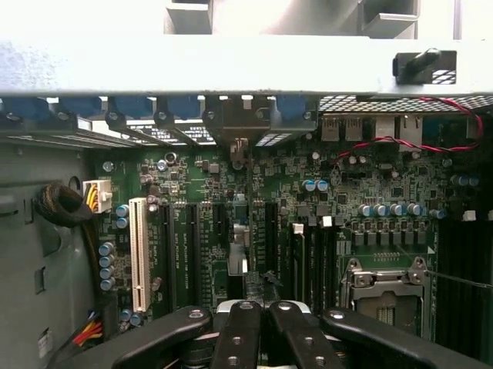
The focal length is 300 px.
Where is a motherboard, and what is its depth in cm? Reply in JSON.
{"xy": [337, 228], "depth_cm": 22.9}
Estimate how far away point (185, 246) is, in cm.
23.9
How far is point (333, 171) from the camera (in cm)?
23.8
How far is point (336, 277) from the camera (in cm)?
24.5
